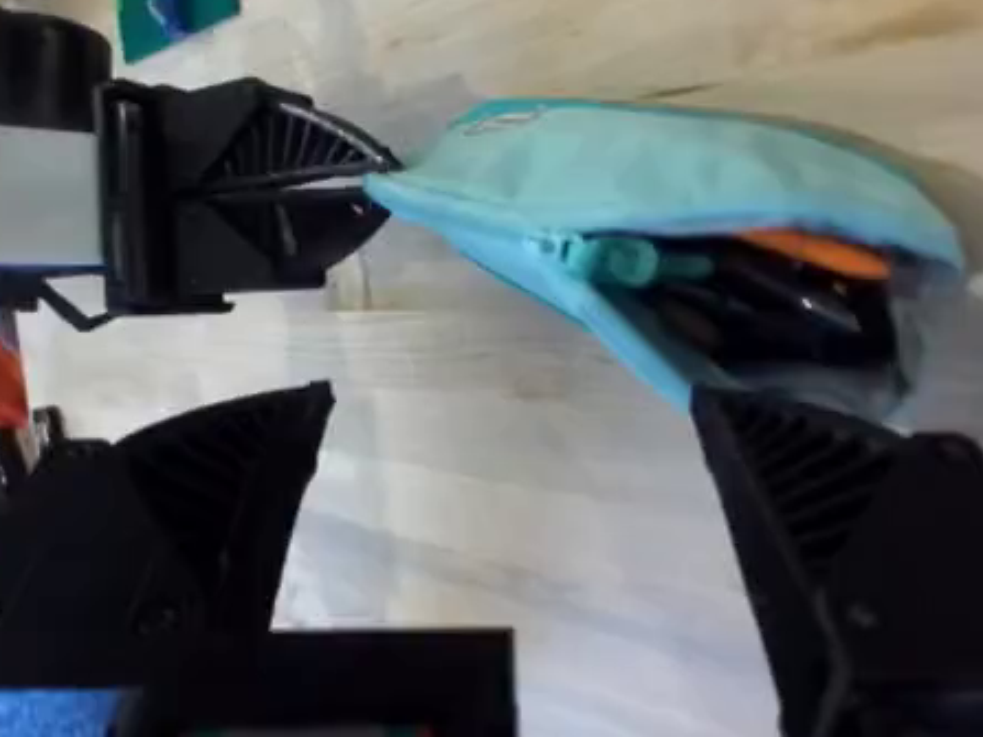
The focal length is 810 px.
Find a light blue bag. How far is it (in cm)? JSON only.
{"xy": [546, 172], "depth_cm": 28.6}
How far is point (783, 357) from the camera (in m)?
0.284
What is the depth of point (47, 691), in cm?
9.6
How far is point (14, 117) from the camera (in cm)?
38.6
